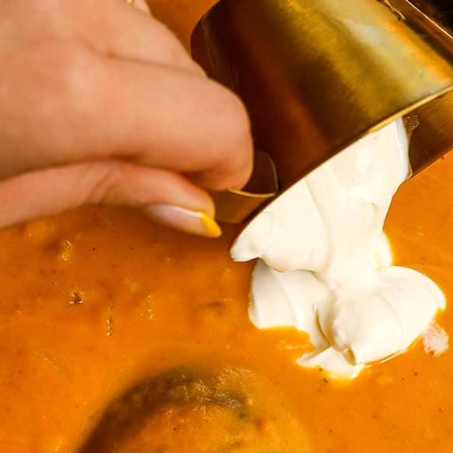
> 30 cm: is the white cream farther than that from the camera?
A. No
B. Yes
B. Yes
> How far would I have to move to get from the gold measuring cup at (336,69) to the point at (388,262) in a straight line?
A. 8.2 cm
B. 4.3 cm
A. 8.2 cm
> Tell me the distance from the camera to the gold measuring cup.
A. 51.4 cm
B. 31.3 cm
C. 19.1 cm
A. 51.4 cm
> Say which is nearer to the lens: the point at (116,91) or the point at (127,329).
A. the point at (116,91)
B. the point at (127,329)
A. the point at (116,91)
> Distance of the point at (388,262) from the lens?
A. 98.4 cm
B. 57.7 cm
B. 57.7 cm
